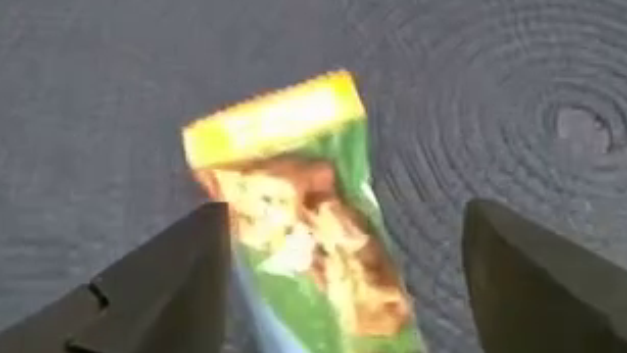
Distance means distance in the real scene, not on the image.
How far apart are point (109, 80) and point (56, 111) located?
17 mm

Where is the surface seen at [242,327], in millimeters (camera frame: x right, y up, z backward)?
(-16, -33, -150)

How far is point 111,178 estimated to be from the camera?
0.557 ft

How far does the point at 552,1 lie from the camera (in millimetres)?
206

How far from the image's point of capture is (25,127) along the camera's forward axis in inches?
7.02

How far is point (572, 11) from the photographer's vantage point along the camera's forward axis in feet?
0.670

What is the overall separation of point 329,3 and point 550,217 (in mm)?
92

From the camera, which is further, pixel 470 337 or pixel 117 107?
pixel 117 107

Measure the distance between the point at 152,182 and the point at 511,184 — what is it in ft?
0.301

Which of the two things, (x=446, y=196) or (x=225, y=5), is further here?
(x=225, y=5)

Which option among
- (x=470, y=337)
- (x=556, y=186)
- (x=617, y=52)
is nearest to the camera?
(x=470, y=337)

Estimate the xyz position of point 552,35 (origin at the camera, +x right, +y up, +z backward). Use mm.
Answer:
(72, 43, -199)

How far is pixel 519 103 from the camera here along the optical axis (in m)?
0.185

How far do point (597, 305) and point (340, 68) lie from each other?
130mm

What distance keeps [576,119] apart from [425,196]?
0.050 metres

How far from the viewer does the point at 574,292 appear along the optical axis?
74mm

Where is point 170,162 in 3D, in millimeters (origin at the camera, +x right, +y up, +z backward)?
(-38, 4, -173)

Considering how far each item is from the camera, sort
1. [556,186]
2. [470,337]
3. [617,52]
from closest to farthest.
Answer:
[470,337] → [556,186] → [617,52]

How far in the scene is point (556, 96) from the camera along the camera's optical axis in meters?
0.186

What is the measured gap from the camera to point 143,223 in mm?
163

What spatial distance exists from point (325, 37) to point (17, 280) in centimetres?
10.8

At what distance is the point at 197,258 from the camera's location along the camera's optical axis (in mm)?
84
